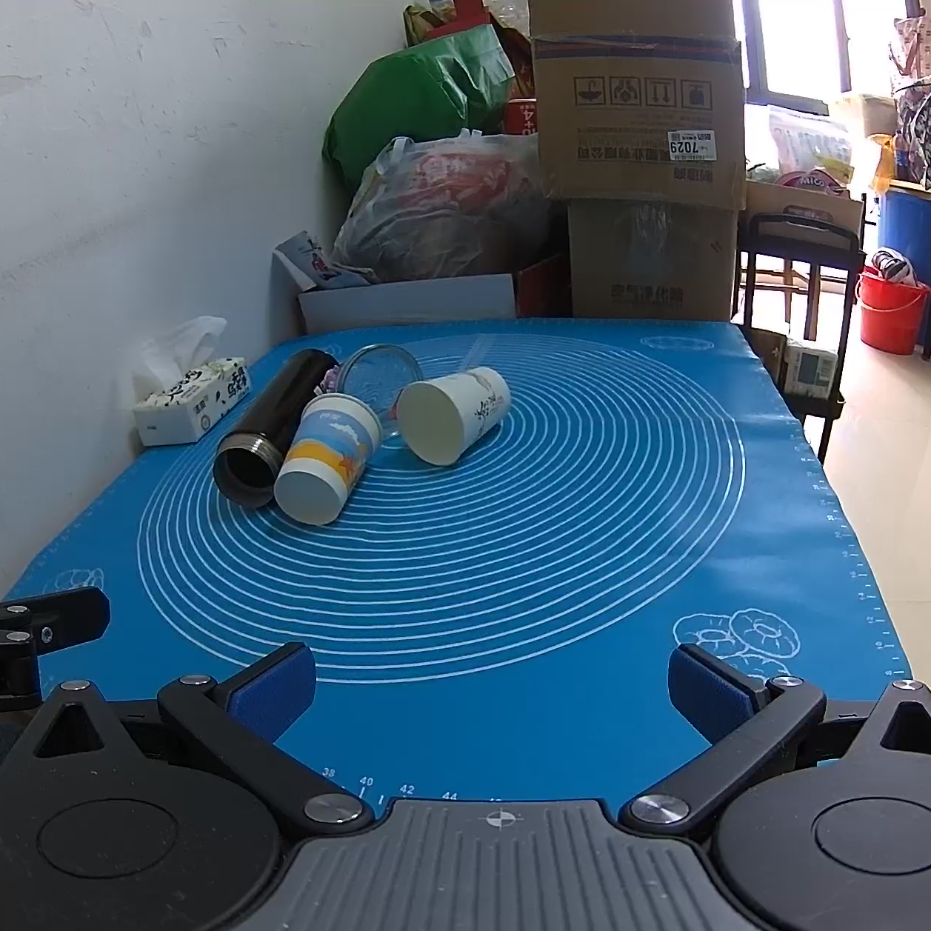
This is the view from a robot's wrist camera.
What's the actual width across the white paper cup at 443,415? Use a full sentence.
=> The breadth of the white paper cup at 443,415 is about 60 mm.
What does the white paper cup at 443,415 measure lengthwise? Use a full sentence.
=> The overall length of the white paper cup at 443,415 works out to 96 mm.
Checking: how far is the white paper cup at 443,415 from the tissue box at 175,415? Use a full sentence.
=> As the crow flies, the white paper cup at 443,415 to the tissue box at 175,415 is 330 mm.
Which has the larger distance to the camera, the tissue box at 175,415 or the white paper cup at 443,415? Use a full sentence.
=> In this photo, of the tissue box at 175,415 and the white paper cup at 443,415, the more distant one is the tissue box.
